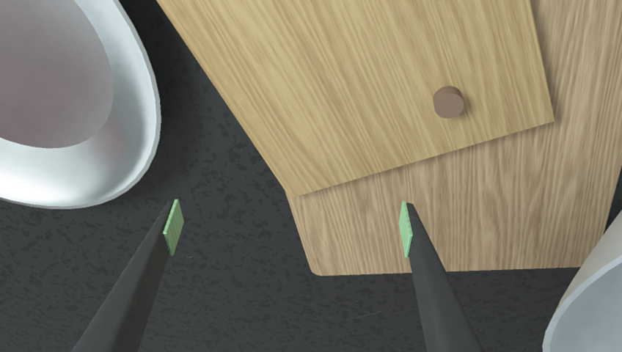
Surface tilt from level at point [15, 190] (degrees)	40 degrees
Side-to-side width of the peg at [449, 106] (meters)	0.015 metres
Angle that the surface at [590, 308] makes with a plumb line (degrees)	38 degrees
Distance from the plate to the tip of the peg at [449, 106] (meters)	0.008 metres
